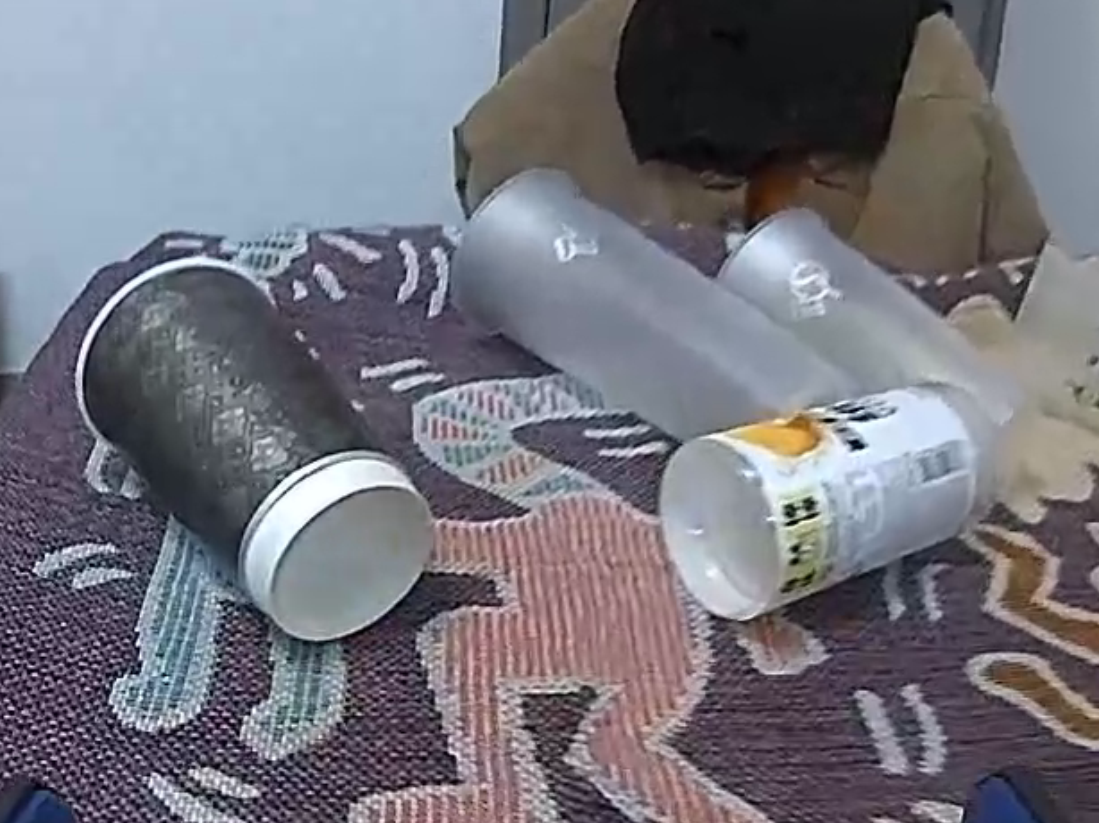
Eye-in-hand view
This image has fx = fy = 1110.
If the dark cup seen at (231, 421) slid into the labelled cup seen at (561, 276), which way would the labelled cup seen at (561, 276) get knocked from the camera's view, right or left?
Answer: Right.
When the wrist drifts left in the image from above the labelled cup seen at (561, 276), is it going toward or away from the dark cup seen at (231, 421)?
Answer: Toward.
